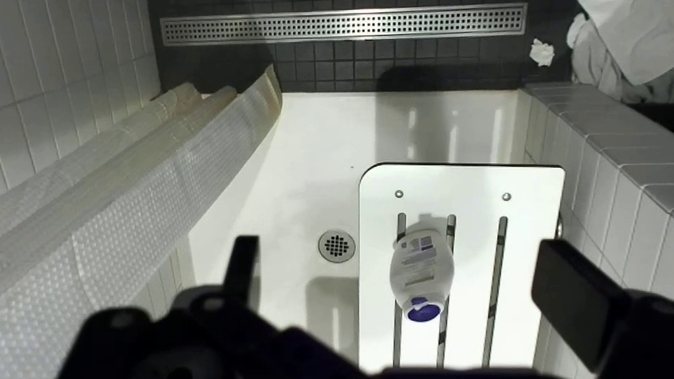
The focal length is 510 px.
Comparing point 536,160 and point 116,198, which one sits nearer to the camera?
point 116,198

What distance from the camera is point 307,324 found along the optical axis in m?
1.695

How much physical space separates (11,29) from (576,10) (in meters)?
1.202

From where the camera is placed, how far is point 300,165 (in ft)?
4.824

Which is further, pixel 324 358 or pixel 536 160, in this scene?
pixel 536 160

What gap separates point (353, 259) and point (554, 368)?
70.1 cm

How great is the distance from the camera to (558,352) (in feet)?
3.243

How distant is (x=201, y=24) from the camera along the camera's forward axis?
4.411 feet

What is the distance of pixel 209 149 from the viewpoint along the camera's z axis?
869 millimetres

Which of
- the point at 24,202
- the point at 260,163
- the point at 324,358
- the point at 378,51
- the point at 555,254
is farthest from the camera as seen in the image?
the point at 260,163

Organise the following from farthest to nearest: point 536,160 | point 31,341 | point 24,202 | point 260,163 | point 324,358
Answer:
point 260,163
point 536,160
point 24,202
point 31,341
point 324,358

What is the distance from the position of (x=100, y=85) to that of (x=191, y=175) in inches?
18.51

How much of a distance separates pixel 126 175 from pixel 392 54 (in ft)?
2.764

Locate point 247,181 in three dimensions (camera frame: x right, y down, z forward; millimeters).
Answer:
(-266, -24, 1499)

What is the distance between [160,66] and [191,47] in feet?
0.351

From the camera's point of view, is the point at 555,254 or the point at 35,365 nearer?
the point at 555,254

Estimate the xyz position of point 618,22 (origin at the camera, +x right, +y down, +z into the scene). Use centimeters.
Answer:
(64.6, -38.4, 123.5)

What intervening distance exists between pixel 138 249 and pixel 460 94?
3.220ft

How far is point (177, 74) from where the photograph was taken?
4.585ft

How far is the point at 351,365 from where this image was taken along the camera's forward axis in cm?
8.9

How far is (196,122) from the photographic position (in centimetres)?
98.3

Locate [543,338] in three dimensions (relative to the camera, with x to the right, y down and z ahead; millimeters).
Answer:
(411, 298, 1044)

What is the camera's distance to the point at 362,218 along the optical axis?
0.951m
